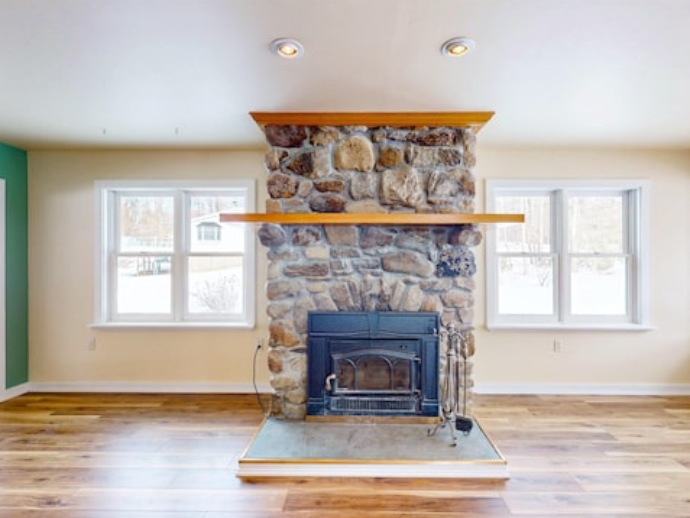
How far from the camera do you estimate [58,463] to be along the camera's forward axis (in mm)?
2614

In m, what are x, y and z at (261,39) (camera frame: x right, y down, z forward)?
(-0.39, -1.03, 1.96)

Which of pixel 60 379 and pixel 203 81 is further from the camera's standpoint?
pixel 60 379

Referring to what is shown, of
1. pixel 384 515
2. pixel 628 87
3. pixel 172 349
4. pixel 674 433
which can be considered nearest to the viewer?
pixel 384 515

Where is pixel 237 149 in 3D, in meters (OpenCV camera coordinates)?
(-1.00, -1.03, 3.94)

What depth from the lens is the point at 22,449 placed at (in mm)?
2818

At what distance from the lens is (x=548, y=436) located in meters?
2.89

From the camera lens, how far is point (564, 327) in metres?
3.79

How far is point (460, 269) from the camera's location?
2968 mm

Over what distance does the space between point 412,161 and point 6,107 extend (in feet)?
9.26

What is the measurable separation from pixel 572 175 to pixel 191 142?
3490mm

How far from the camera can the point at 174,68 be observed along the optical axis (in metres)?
2.29

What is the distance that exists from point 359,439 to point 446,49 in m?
2.35

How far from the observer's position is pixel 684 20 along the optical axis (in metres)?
1.75

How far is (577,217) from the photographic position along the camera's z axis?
3.92m

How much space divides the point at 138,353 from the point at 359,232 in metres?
2.54

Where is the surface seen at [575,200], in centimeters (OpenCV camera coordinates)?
(223, -57, 392)

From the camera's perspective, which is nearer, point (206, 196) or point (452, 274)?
point (452, 274)

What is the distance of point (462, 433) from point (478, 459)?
0.35 meters

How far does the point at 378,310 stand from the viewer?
2989 mm

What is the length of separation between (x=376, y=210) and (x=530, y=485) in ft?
6.34

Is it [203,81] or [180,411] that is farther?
[180,411]

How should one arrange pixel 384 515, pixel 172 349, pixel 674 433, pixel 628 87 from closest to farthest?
pixel 384 515
pixel 628 87
pixel 674 433
pixel 172 349
